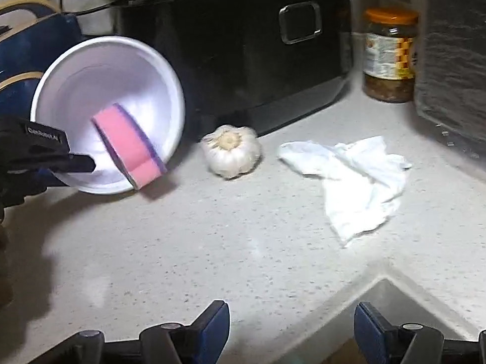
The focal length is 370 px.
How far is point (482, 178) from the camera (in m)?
0.318
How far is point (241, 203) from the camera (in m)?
0.319
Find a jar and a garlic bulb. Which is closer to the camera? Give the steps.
Jar: at (389, 65), depth ~ 40.4 cm
Garlic bulb: at (231, 150), depth ~ 32.9 cm
Compare the depths: 32.9 < 40.4
Closer to the camera: garlic bulb
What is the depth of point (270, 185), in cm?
33.4
